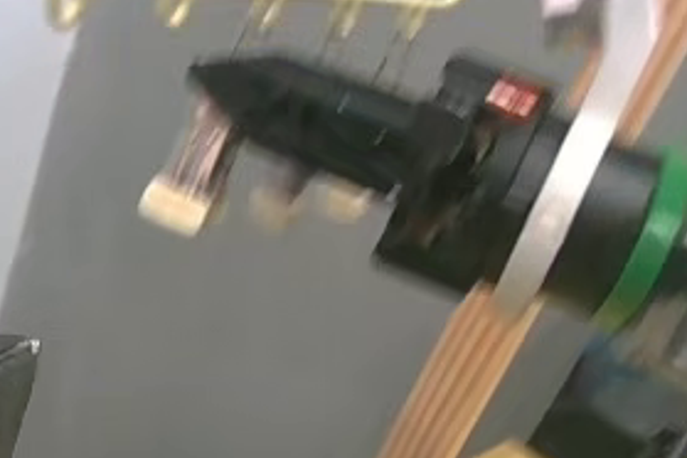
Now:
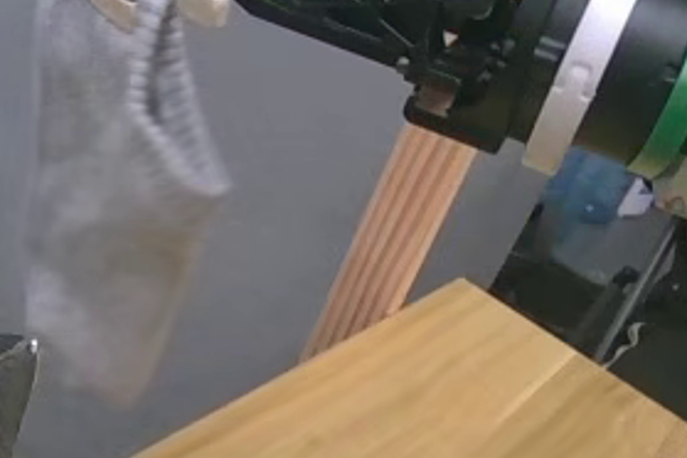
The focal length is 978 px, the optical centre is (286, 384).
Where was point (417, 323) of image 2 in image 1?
out of view
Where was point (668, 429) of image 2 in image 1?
out of view
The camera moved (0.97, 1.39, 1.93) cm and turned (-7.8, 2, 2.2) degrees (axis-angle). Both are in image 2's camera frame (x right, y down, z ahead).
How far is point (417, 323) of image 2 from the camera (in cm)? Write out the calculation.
Same point in image 1: out of view, so can't triangulate
Depth ~ 60.8 cm
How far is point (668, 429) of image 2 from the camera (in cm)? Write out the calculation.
Same point in image 1: out of view, so can't triangulate
Depth ~ 54.3 cm
